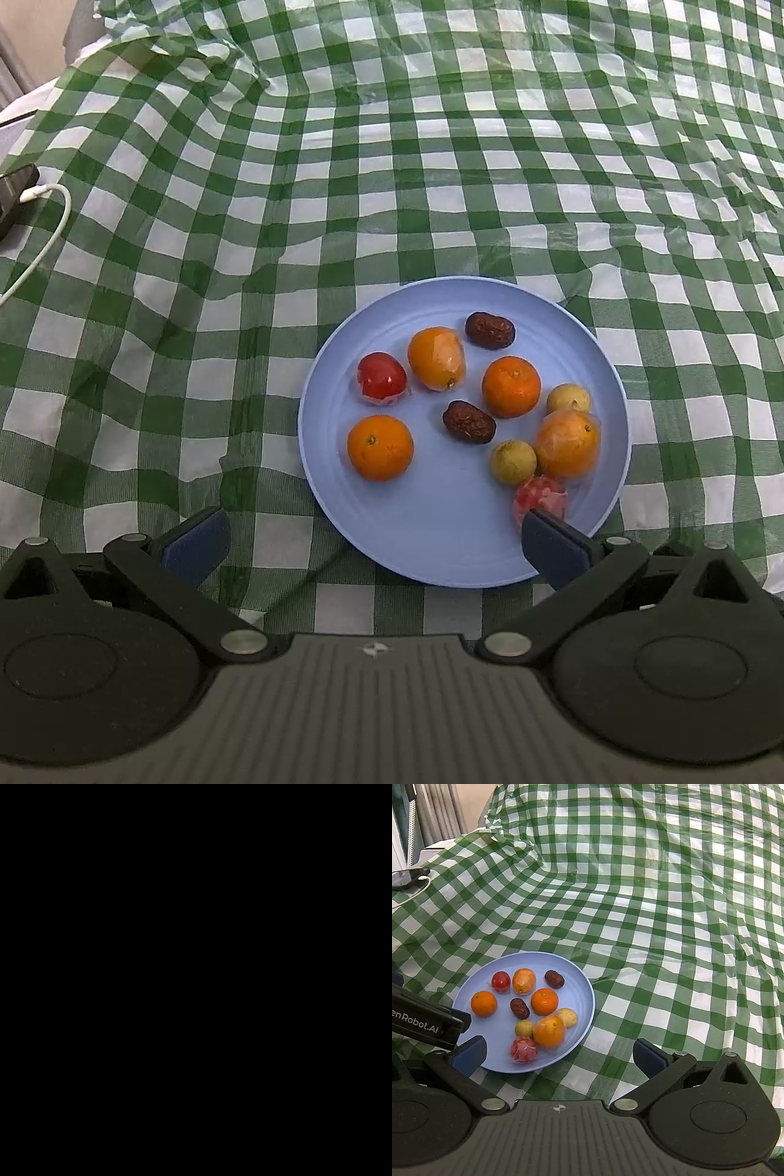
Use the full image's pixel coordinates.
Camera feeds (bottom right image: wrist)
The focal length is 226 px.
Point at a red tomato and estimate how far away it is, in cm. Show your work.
Pixel: (500, 981)
Edge pixels: (500, 971), (500, 994)
Apparent size = 994 - 971 = 23 px
Real size ≈ 3.5 cm
Depth = focal length · real size / apparent size = 226 · 3.5 / 23 = 34.4 cm
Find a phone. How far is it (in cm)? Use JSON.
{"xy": [401, 879], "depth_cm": 34.4}
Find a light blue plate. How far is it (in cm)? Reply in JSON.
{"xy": [580, 980], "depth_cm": 32.0}
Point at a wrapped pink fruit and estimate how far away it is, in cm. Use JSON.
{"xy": [523, 1049], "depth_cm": 24.8}
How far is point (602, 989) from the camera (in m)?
0.329
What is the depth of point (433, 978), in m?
0.357
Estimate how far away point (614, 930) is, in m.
0.419
